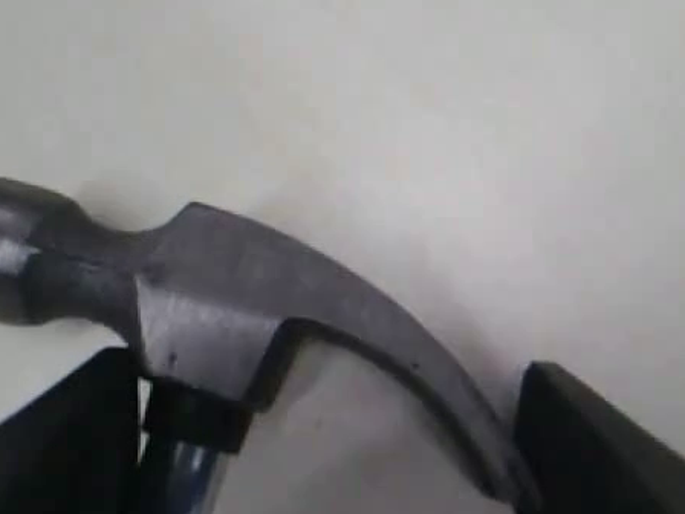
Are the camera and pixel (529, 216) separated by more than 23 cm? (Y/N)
N
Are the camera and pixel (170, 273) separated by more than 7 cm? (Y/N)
Y
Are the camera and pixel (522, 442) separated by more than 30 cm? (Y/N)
N
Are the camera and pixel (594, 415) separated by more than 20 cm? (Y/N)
N
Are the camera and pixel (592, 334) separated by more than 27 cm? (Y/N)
N
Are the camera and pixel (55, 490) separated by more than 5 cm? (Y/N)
Y
